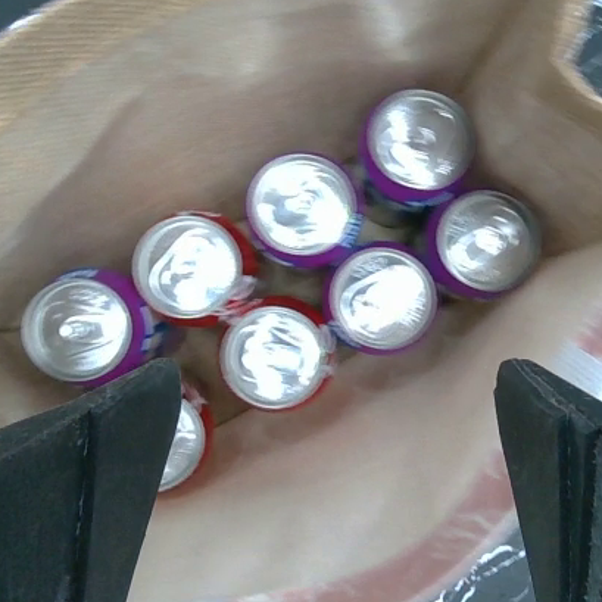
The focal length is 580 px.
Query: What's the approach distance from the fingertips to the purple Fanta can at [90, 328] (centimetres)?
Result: About 10.3 centimetres along the axis.
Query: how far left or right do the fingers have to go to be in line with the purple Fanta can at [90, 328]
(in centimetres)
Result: It comes to 13.7 centimetres to the left.
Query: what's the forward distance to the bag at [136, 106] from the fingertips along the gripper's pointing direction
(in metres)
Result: About 0.130 metres along the axis.
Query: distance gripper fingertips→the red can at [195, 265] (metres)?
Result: It's 0.182 metres.
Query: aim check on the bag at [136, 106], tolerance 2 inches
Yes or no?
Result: No.
